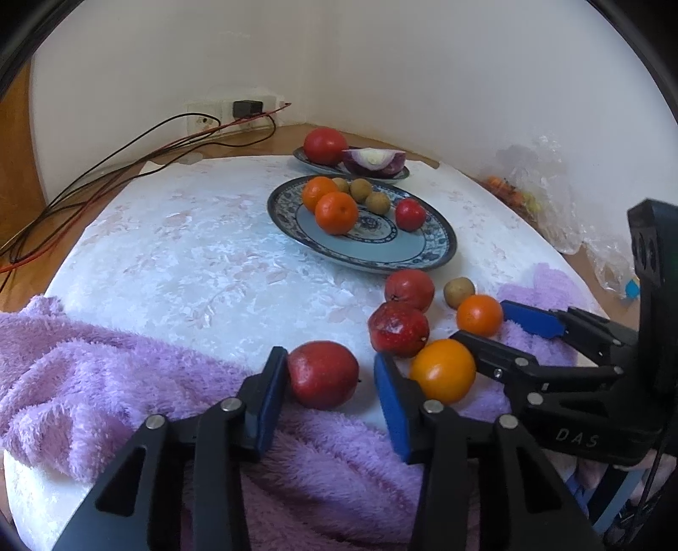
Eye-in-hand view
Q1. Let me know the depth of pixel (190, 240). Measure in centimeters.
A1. 19cm

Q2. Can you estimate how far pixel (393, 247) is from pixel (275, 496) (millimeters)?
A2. 197mm

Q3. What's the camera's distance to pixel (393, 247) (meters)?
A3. 0.21m

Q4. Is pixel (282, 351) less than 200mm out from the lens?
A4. yes

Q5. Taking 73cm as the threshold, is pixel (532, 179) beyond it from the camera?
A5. no

